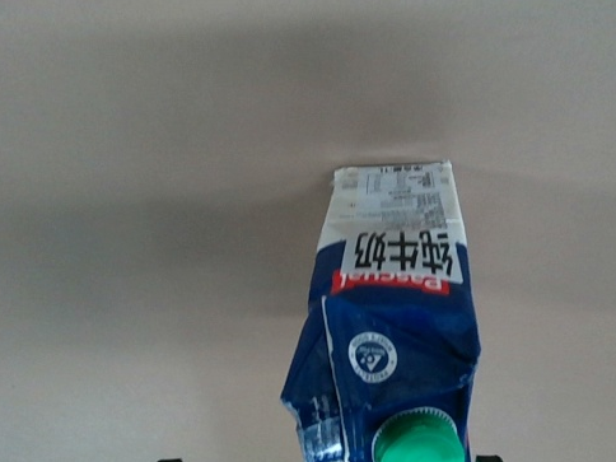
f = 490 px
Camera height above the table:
31 cm
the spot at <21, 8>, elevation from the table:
0 cm
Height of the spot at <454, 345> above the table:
17 cm
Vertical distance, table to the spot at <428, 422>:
19 cm
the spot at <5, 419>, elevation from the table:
0 cm
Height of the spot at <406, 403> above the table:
19 cm
